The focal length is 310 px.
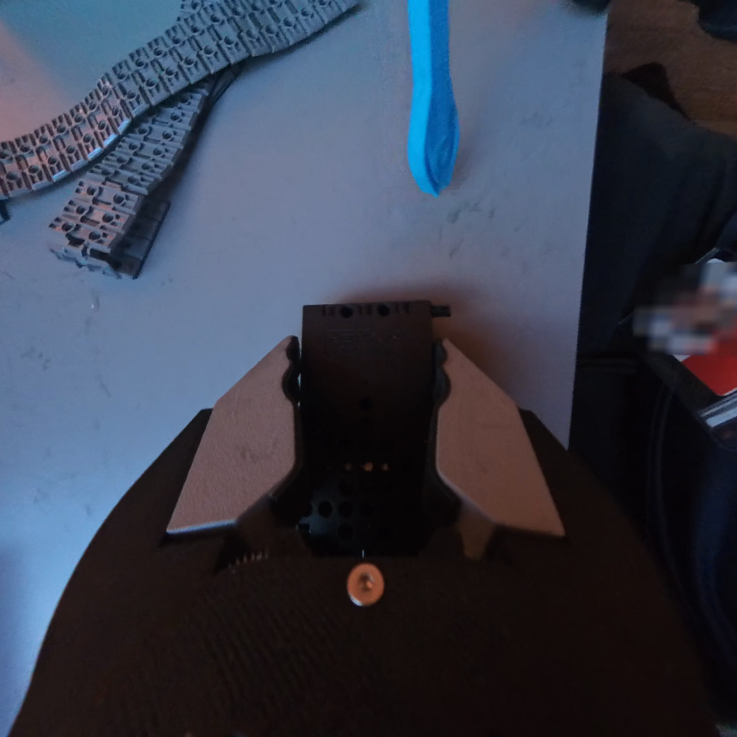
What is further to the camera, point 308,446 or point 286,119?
point 286,119

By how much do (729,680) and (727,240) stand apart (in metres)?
0.27

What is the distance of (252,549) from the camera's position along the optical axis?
6.6 centimetres

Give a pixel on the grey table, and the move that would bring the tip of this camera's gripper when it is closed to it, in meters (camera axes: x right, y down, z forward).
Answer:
(279, 239), offset (-0.049, -0.056, 0.017)

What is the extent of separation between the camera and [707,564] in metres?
0.17

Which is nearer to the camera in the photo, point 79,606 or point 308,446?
point 79,606

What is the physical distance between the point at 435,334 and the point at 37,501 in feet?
0.72

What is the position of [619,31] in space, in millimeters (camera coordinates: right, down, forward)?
(755, -1013, 929)

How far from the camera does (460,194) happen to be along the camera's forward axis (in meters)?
0.17

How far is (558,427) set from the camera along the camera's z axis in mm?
145

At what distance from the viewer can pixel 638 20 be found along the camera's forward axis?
3.055 ft

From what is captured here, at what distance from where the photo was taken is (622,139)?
0.23 m

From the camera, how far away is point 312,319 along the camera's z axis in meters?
0.13

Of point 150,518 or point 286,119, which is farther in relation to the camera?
point 286,119

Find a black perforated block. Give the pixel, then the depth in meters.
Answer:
(366, 382), 0.128 meters

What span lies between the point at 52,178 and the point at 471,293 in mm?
244

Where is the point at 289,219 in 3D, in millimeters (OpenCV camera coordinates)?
(-43, -82, 170)

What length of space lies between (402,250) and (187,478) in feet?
0.46

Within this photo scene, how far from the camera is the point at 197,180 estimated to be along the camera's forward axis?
0.584 ft
